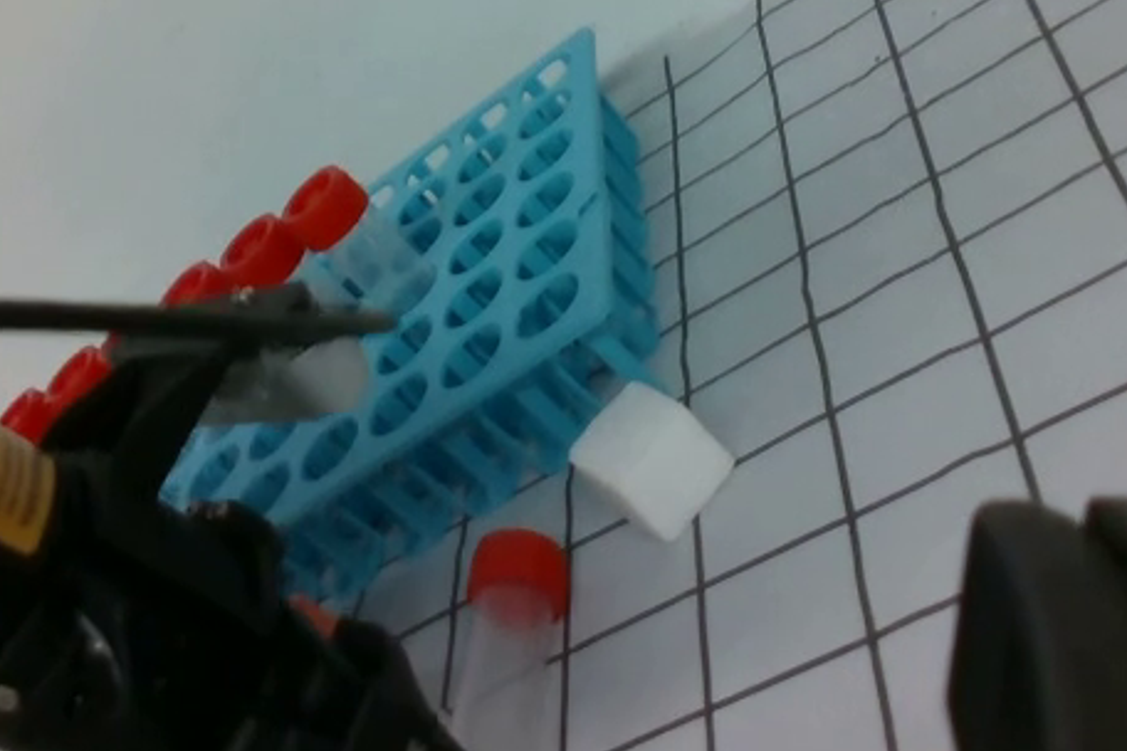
1. Which direction, right or left, is a sideways-moving arm going if it passes over the small white cube at (643, 453) before the red cap at (325, 206)?
Left
2. Should I tell a person facing the camera to turn to their right from the small white cube at (643, 453) to find the red cap at (325, 206)?
Yes
